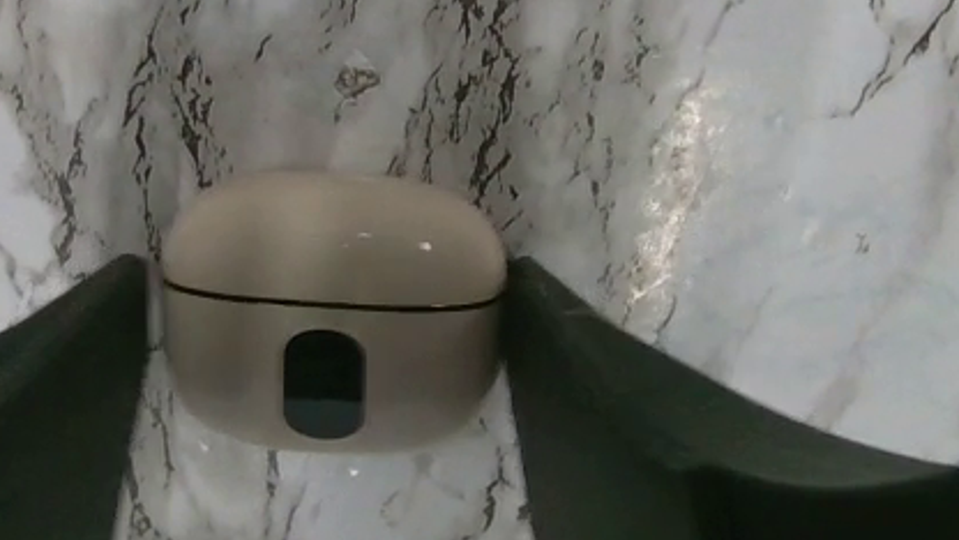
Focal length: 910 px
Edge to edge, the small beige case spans 2.0 inches.
